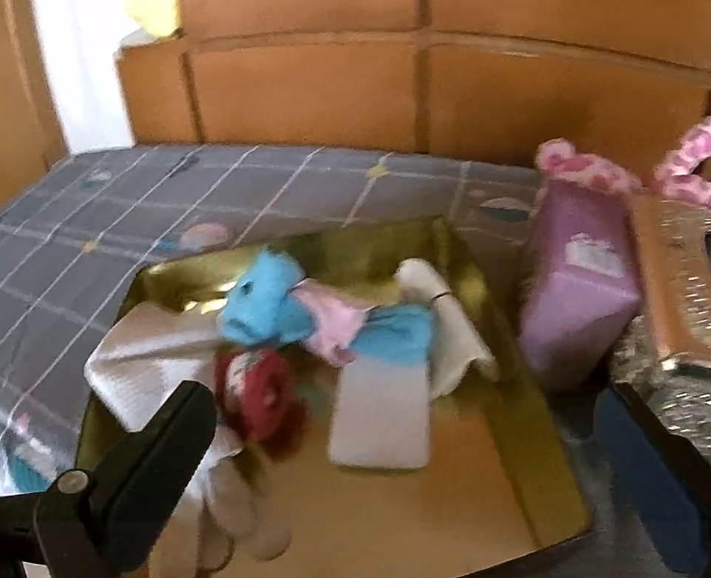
camera range to point 698,99	16 inches
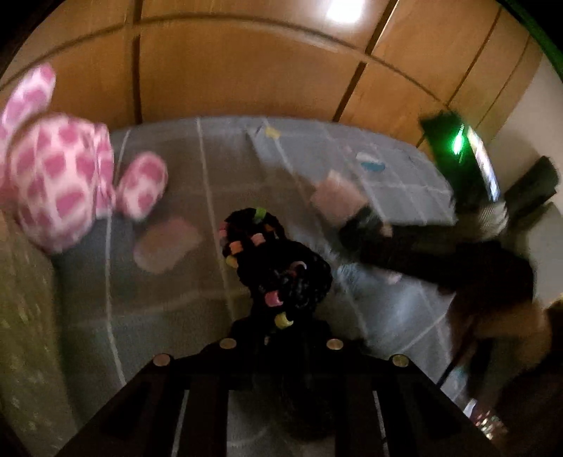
camera range to point 147,278	6 inches
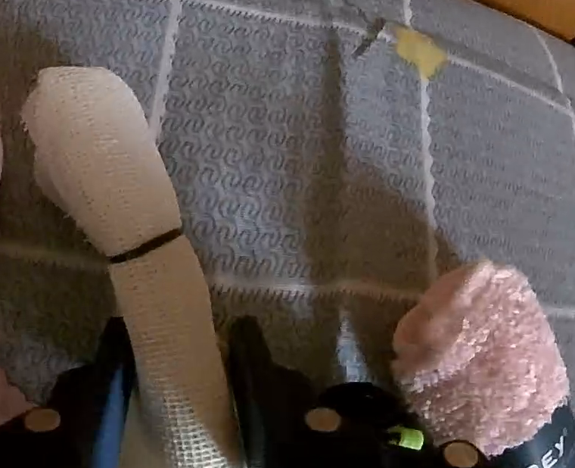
camera range to point 281,236	6 inches
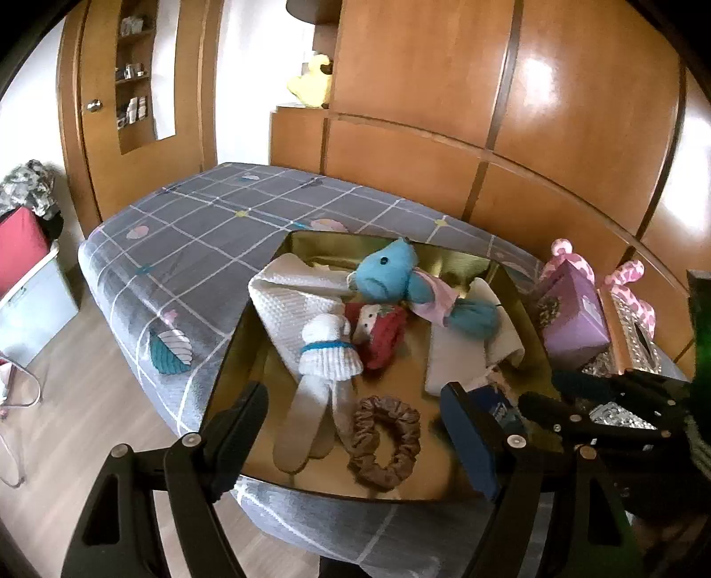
camera range to point 269,104	44 inches
